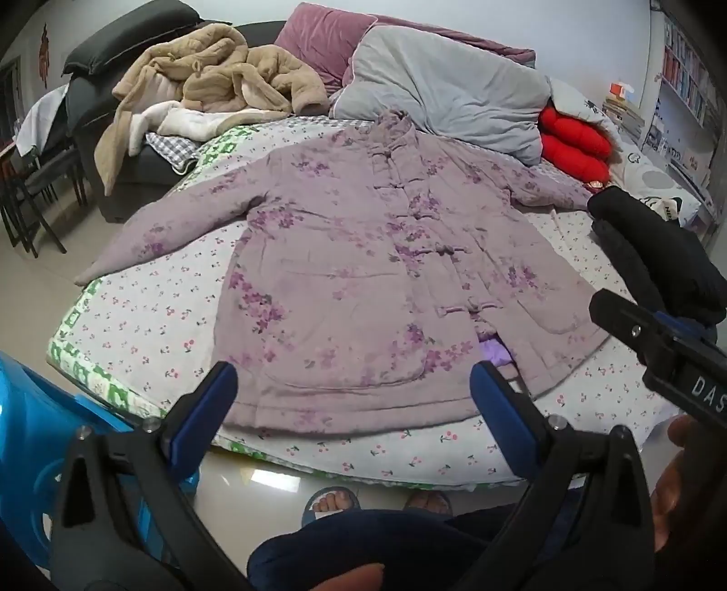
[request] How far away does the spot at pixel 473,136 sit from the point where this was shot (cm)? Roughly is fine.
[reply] around 74cm
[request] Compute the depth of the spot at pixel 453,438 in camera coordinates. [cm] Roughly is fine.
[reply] around 24cm
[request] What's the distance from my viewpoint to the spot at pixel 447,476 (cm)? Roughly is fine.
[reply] around 22cm
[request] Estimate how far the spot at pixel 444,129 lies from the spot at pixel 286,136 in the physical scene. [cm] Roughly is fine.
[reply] around 48cm
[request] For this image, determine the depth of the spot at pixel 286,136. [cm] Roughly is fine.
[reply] around 62cm
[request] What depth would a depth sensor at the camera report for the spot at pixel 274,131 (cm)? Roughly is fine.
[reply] around 64cm
